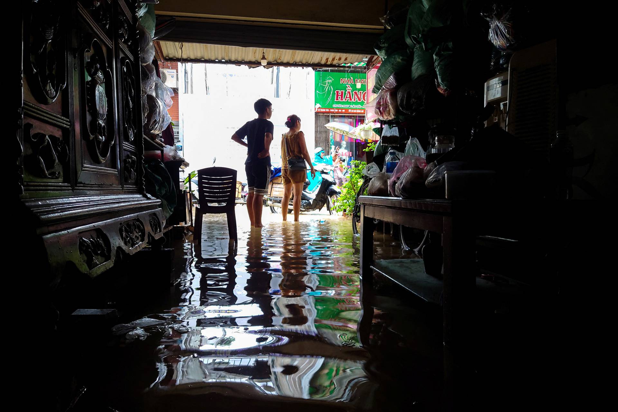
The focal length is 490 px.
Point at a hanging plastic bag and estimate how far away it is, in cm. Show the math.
Pixel: (444, 67)
Endpoints: (444, 42), (445, 95)
Apparent size = sqrt((445 - 444)^2 + (95 - 42)^2) = 53 px
Actual size ≈ 40.1 cm
Depth = focal length * actual size / apparent size = 490 * 40.1 / 53 = 370.7 cm
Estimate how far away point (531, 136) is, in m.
2.948
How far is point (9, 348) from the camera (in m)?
1.594
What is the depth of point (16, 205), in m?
1.696
